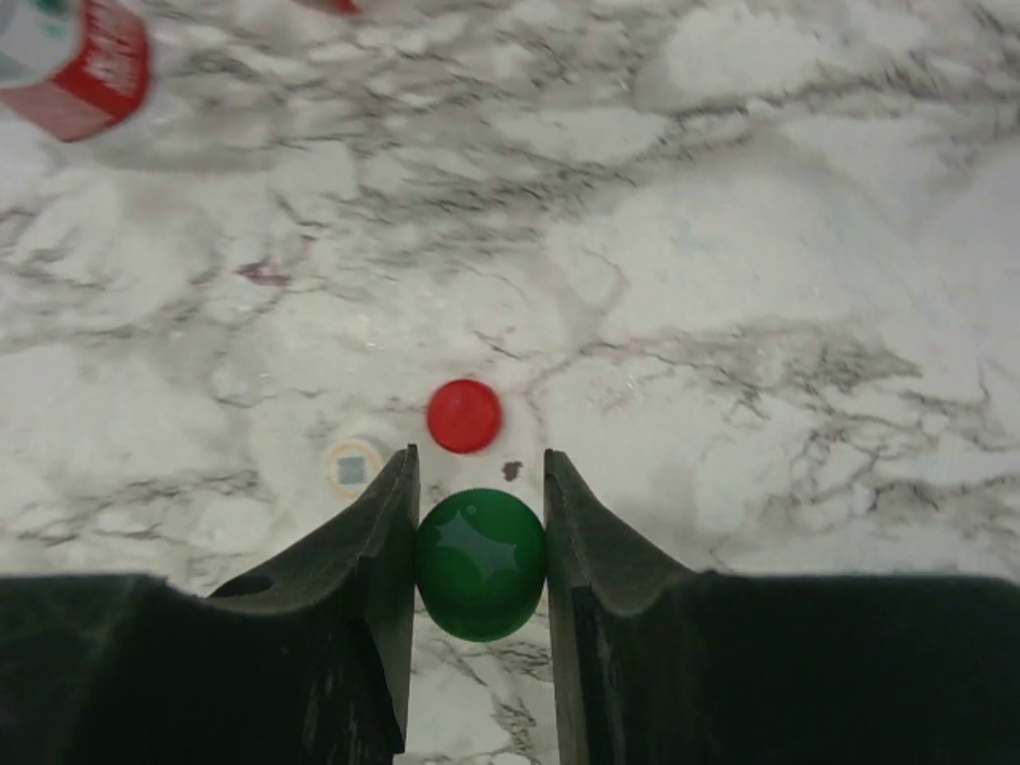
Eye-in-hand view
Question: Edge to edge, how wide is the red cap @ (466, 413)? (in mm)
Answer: My estimate is 31 millimeters.

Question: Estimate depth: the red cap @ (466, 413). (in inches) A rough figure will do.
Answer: 10 inches.

